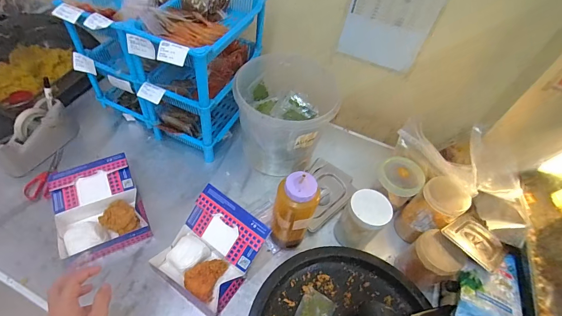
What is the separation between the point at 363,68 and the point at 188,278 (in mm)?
749

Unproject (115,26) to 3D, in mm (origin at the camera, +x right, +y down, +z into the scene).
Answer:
(-344, -271, 622)

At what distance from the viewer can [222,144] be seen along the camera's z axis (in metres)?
0.883

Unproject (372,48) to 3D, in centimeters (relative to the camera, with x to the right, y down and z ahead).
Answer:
(25.2, -30.5, 88.7)

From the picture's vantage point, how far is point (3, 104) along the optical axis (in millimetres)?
833

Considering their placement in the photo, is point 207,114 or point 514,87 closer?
point 207,114

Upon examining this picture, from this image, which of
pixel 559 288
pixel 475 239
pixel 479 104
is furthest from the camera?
pixel 479 104

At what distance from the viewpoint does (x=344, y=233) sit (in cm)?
72.4

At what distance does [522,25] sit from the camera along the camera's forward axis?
2.398ft

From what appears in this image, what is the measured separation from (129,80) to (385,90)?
0.727 metres

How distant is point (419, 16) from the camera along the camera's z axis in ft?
2.573

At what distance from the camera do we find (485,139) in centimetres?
82.5

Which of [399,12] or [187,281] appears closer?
[187,281]

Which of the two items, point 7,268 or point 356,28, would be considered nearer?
point 7,268

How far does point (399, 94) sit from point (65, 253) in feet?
3.150

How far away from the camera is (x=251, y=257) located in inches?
24.20

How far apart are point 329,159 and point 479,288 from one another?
0.505 meters

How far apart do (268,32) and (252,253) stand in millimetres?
674

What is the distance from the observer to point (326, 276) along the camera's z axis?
64.0cm

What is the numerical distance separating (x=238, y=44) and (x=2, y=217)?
2.380 ft

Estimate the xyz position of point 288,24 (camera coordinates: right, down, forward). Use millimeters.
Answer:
(18, -395, 929)

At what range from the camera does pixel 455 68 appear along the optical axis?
858 mm

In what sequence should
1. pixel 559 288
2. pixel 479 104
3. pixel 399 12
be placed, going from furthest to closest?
pixel 479 104, pixel 399 12, pixel 559 288
